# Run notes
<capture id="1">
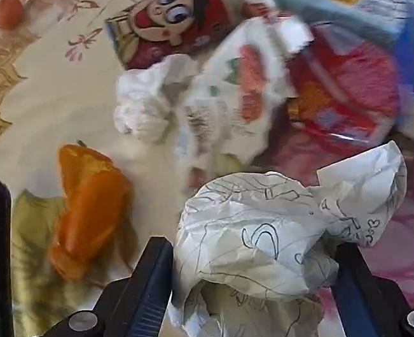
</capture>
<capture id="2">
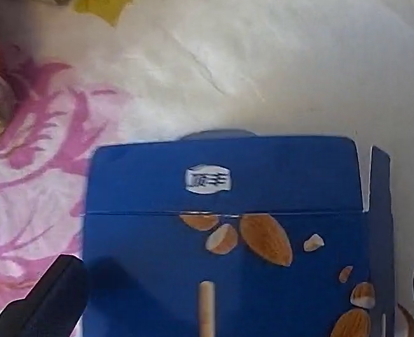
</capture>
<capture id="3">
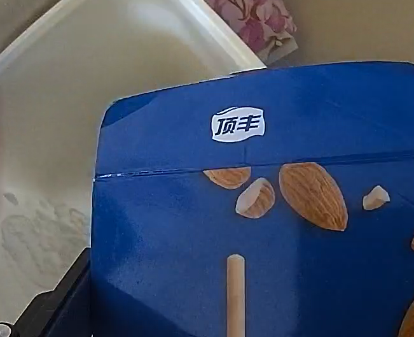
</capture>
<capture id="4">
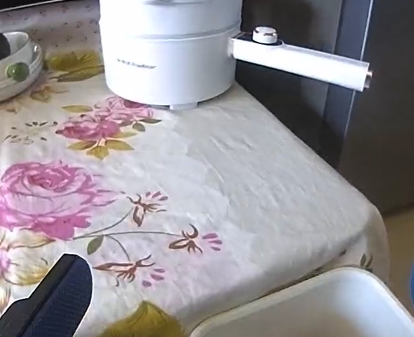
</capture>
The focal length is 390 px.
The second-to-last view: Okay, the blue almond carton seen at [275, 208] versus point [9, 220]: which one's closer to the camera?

blue almond carton seen at [275, 208]

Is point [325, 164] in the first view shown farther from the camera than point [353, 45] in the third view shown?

no

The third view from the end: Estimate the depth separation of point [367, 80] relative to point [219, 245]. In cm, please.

2.1

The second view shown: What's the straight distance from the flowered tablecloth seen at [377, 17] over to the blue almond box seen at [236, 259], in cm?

10.4

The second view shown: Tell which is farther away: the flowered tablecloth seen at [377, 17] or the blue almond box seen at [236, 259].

flowered tablecloth

